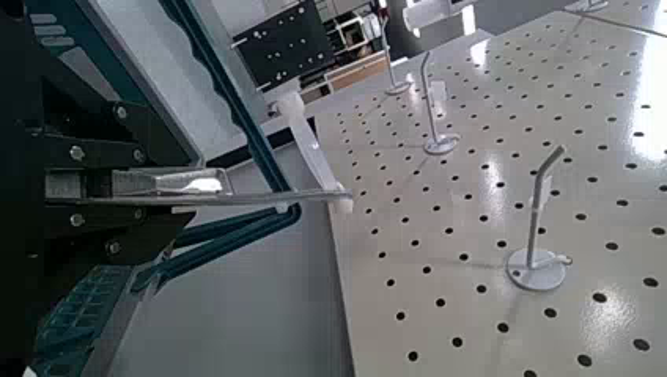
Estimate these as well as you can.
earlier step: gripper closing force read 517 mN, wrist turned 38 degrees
- Along the viewing direction, how far away is the spot at column 409, row 74?
- 20.7 inches.
- From the camera, how far is the spot located at column 236, row 98?
- 7.4 inches.
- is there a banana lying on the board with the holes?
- no, there isn't
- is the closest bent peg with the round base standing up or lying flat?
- it's standing upright.
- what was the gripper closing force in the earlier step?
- 517 mN
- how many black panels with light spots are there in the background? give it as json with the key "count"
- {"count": 1}
